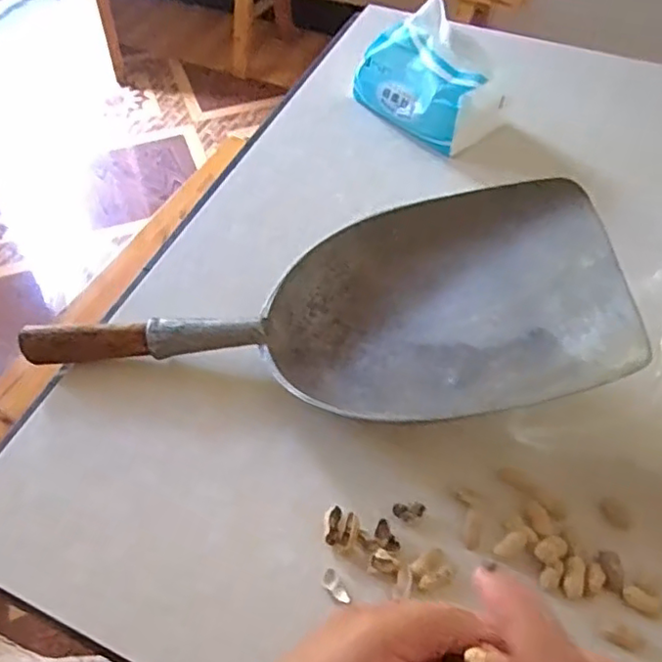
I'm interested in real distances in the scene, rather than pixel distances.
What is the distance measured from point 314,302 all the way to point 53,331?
0.200m

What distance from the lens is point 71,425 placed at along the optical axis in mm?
432

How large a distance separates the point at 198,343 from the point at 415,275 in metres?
0.180

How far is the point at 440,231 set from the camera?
50.1 centimetres

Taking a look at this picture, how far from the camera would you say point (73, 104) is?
7.113ft

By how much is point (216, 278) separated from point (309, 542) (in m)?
0.241

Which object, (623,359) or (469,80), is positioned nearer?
(623,359)

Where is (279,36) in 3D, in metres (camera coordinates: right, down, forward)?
(-0.157, -0.877, 1.881)

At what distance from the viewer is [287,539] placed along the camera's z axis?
399 millimetres

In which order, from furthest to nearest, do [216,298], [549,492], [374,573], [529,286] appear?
[216,298], [529,286], [549,492], [374,573]

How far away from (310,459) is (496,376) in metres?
0.139

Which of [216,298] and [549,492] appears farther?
[216,298]

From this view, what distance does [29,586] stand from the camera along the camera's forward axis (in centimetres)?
37.3

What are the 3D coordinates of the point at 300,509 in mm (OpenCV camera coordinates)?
(-20, 118, 408)

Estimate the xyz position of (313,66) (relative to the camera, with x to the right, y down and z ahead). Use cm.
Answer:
(-2.1, -30.2, 72.4)

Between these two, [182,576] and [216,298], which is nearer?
[182,576]

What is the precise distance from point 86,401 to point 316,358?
17.3 centimetres

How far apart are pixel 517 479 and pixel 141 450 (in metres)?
0.258

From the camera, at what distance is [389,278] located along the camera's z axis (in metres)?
0.508

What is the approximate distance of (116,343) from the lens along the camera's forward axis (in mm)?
456

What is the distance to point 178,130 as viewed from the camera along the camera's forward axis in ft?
5.507

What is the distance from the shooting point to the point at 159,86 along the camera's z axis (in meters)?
1.813

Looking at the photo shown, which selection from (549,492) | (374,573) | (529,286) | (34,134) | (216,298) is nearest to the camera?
(374,573)
